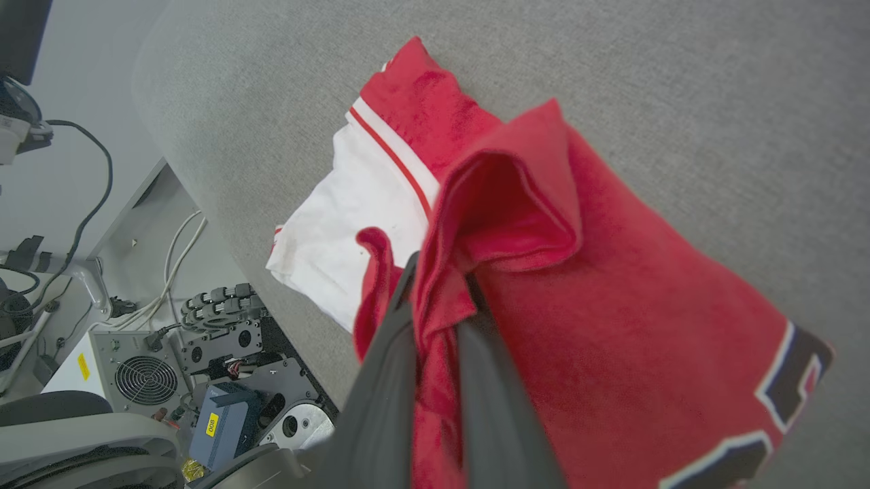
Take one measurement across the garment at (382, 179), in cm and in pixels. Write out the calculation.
Real size ~ 16.2 cm
Endpoints: (307, 296), (451, 74)
Size in pixels = sqrt((451 - 307)**2 + (296 - 74)**2) = 265 px
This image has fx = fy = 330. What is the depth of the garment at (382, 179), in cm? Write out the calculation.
Distance = focal length * real size / size in pixels = 330 * 16.2 / 265 = 20.2 cm
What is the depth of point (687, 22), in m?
0.169
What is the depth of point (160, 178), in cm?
91.8
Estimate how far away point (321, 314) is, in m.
0.224
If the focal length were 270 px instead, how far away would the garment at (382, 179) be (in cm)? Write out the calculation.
Distance = focal length * real size / size in pixels = 270 * 16.2 / 265 = 16.5 cm
